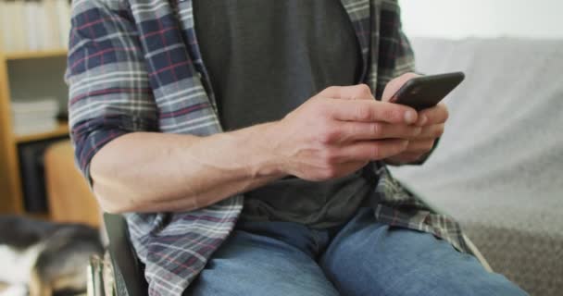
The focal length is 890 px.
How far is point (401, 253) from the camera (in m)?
1.268
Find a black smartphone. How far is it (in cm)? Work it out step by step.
Pixel: (427, 90)
Opposite edges: (391, 102), (464, 77)
Size in the image = √((464 - 391)² + (102 - 77)²) = 77 px
Physical size ≈ 9.8 cm
Distance from the camera = focal length × physical size / size in the image = 890 × 9.8 / 77 = 113.3 cm
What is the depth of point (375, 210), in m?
1.361
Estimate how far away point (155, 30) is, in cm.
125.7
